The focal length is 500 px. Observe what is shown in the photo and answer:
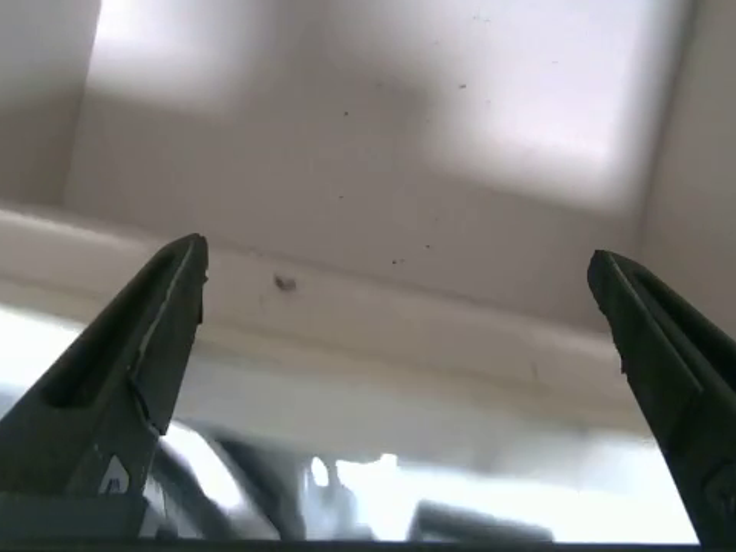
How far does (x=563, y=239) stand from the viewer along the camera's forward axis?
306 millimetres

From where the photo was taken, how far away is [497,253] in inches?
12.03

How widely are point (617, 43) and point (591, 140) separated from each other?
0.058 metres

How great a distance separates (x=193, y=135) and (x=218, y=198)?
3.9cm

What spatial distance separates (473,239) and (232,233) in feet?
0.473

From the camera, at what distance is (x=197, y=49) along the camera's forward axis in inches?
11.35

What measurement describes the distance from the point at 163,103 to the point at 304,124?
8.2 cm

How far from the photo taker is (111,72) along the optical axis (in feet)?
0.926

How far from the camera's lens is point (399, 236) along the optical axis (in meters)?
0.303

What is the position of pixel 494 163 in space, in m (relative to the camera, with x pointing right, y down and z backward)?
(0.076, -0.068, -0.302)

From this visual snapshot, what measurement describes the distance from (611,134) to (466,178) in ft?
0.301

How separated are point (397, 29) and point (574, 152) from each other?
0.129m

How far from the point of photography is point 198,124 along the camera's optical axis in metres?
0.292

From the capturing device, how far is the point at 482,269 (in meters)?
0.306

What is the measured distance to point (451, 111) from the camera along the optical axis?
299 millimetres

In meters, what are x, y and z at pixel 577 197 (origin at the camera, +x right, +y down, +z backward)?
(0.128, -0.048, -0.305)

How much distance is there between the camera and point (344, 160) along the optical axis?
0.298m

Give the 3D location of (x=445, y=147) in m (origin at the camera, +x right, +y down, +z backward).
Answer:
(0.046, -0.077, -0.300)
